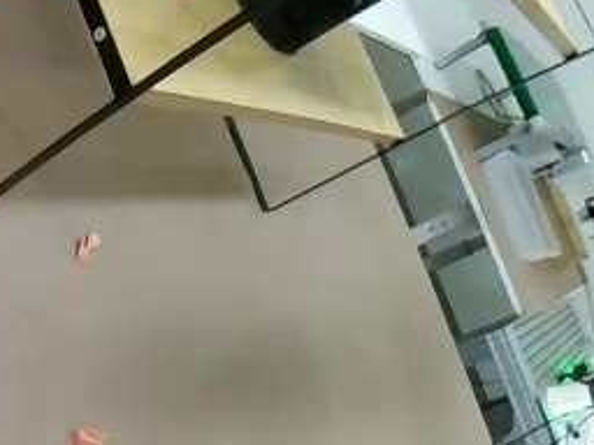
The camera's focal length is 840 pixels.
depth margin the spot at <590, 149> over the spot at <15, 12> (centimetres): 319.9
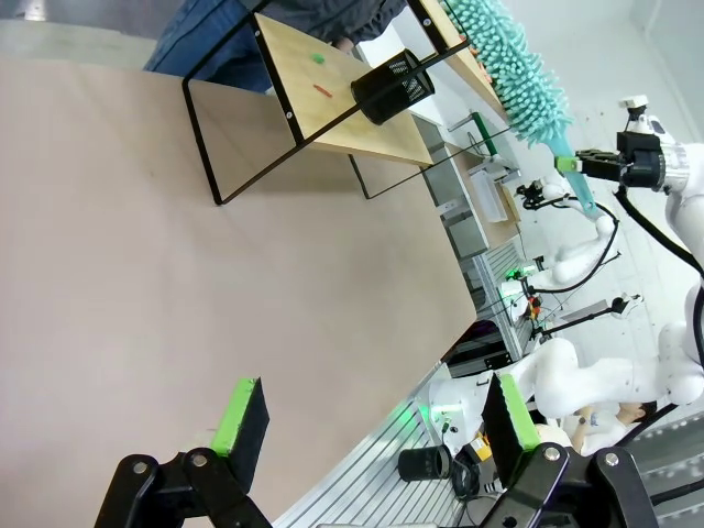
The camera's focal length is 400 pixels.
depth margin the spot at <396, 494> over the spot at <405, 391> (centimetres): 12.4
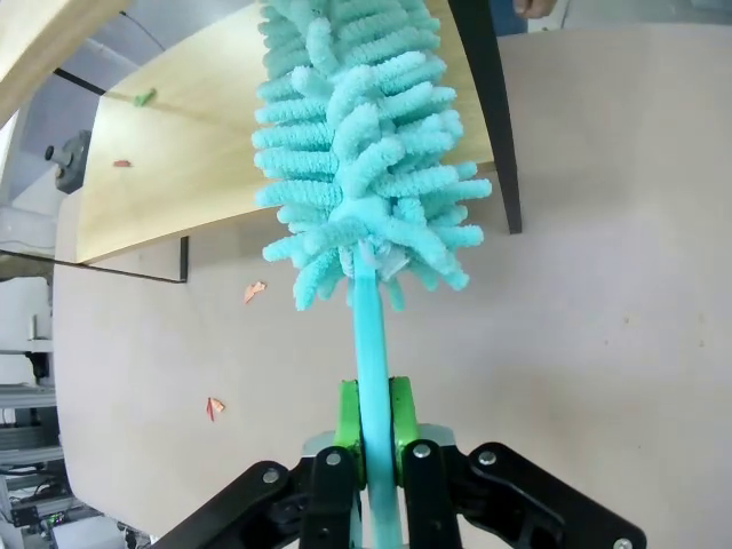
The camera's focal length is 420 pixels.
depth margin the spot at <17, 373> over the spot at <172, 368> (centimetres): 133.4
